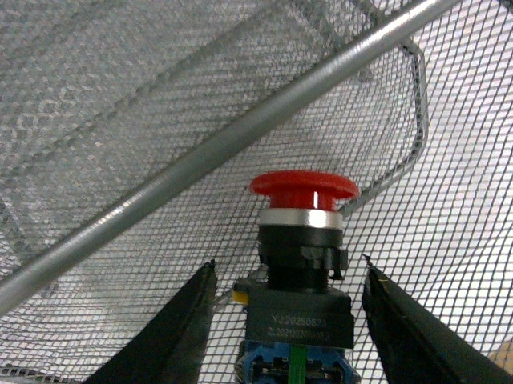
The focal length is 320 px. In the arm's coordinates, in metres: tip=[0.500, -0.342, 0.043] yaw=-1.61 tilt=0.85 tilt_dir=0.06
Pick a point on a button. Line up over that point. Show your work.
Button: at (304, 188)
Going straight down, the gripper lands at: (284, 264)
Offset right in the image ≈ 0.005 m
Offset up in the image ≈ 0.019 m
Image right, in the arm's axes = (cos(yaw), sin(yaw)) = (cos(-1.61), sin(-1.61)) = (-0.039, -0.999)
Image up, in the arm's axes = (-sin(yaw), cos(yaw)) = (0.999, -0.039)
Move = offset right × image right + offset up × image up = 0.005 × (-0.039, -0.999) + 0.019 × (0.999, -0.039) = (0.019, -0.006) m
New position = tip + move = (0.500, -0.342) + (0.019, -0.006) = (0.519, -0.348) m
Distance to move = √(0.019² + (-0.006)²) = 0.01992 m
Lined up already (within 0.02 m)? 0.01992 < 0.02, so yes
